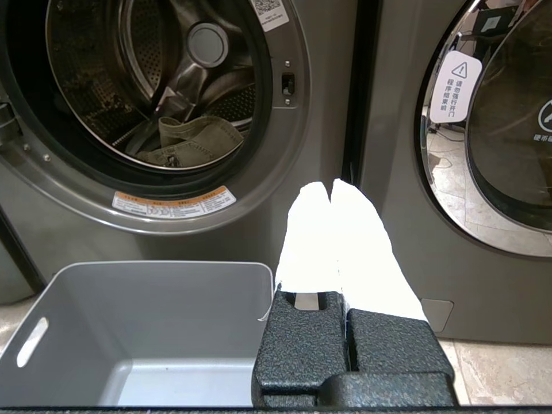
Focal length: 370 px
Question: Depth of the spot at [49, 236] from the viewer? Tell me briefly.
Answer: 801 mm, roughly.

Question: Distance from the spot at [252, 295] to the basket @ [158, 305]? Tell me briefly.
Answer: Straight line: 188 mm.

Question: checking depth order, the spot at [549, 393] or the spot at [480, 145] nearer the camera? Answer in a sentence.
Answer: The spot at [480, 145] is closest.

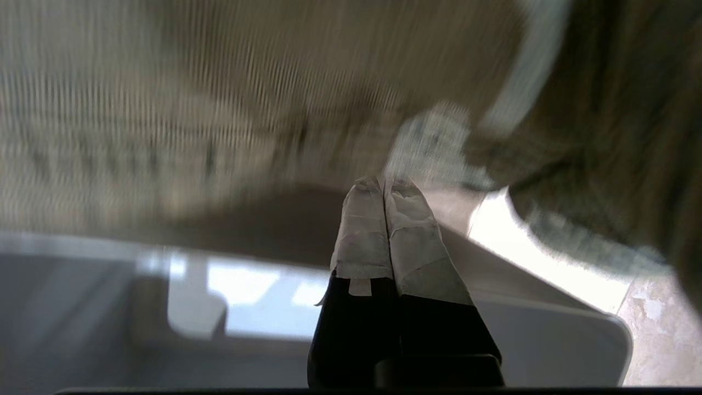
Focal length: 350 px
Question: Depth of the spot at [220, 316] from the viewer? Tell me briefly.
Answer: 465 mm, roughly.

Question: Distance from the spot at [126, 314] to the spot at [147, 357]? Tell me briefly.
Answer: Straight line: 57 mm.

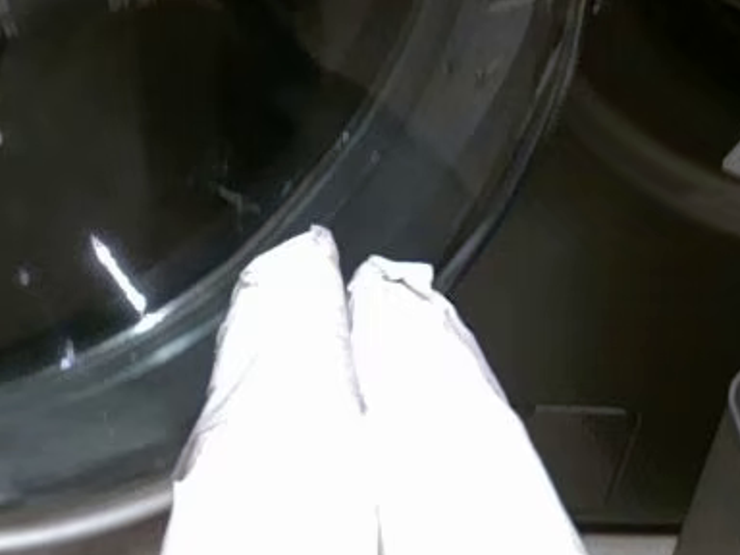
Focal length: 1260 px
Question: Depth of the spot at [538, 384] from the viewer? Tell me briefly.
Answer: 846 mm, roughly.

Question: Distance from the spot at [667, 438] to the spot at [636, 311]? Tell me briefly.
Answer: Straight line: 132 mm.

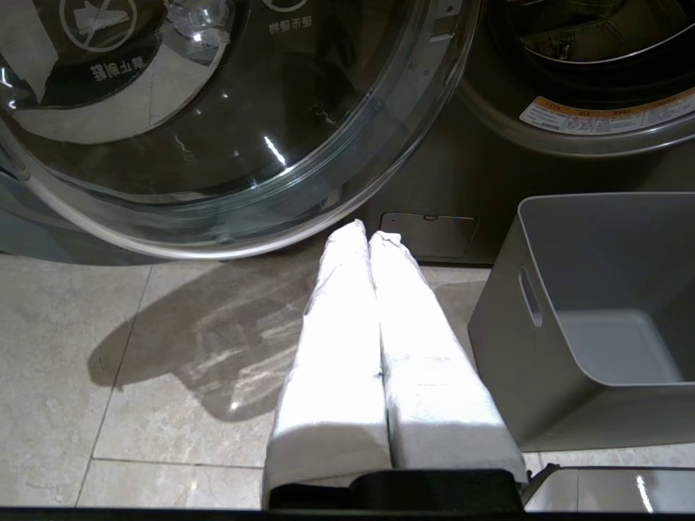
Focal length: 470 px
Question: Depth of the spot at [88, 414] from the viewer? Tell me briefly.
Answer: 731 mm, roughly.

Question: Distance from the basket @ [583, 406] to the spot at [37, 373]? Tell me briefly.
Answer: Straight line: 817 mm.

